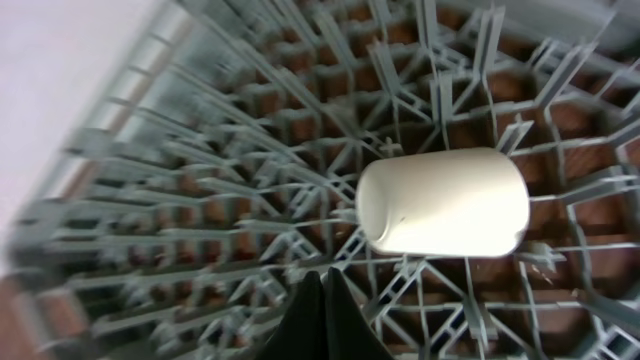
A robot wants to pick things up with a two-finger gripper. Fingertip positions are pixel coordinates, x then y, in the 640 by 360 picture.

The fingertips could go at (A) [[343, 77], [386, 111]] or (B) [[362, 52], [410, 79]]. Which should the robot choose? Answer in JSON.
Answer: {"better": "B", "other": "misses"}

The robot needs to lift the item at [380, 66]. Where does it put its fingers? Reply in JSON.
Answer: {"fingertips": [[369, 64], [400, 71]]}

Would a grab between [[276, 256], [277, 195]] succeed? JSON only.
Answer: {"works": true}

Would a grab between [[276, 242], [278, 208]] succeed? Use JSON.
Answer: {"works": true}

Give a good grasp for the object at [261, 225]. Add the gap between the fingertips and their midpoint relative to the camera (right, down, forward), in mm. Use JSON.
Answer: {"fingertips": [[275, 244], [276, 207]], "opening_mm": 36, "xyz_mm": [-40, 46, 316]}

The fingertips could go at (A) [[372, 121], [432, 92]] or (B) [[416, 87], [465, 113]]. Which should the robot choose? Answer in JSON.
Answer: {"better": "B", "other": "finger_hits_object"}

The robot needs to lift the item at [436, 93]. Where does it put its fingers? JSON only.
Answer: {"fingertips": [[401, 105], [484, 94]]}

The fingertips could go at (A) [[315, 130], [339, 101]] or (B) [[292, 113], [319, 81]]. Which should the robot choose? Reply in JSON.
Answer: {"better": "B", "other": "misses"}

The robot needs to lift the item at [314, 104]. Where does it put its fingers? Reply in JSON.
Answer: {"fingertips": [[293, 110], [316, 83]]}

